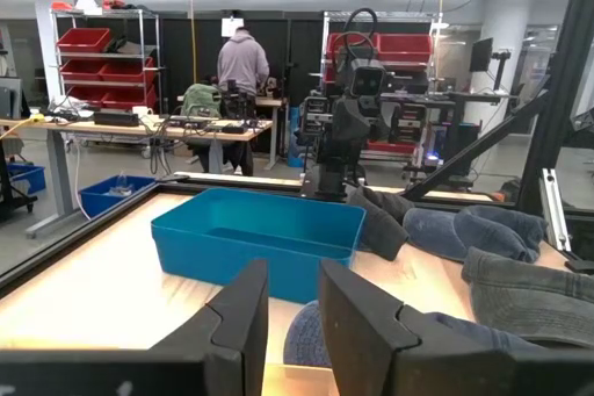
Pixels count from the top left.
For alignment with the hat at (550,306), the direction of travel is right.
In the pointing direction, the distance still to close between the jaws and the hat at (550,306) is 0.219 m.
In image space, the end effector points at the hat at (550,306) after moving down.
